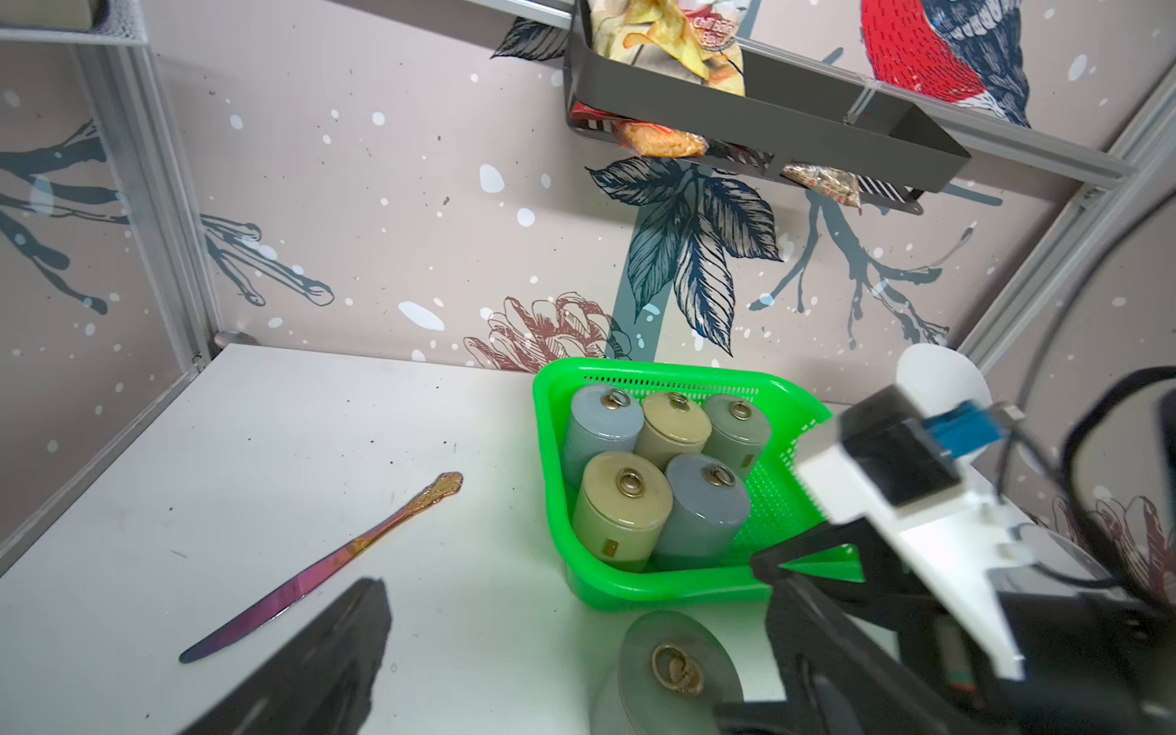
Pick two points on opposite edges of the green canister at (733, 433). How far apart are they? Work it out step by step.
Real size ≈ 6.4 cm
Edges: (710, 420), (762, 450)
Apparent size = √((762 − 710)² + (450 − 420)²) = 60 px
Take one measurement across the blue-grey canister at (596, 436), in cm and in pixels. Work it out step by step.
Real size ≈ 7.1 cm
Edges: (566, 431), (634, 443)
Apparent size = √((634 − 566)² + (443 − 431)²) = 69 px
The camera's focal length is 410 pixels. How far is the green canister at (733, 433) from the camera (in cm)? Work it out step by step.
Distance from the camera = focal length × real size / apparent size = 410 × 6.4 / 60 = 43.7 cm
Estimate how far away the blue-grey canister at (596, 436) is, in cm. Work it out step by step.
Distance from the camera = focal length × real size / apparent size = 410 × 7.1 / 69 = 42.2 cm
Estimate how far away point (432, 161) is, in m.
0.503
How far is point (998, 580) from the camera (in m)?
0.148
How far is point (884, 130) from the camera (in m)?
0.491
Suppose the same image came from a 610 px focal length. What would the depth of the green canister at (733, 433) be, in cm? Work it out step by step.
Distance from the camera = focal length × real size / apparent size = 610 × 6.4 / 60 = 65.1 cm
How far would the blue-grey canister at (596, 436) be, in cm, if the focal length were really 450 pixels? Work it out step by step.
Distance from the camera = focal length × real size / apparent size = 450 × 7.1 / 69 = 46.3 cm
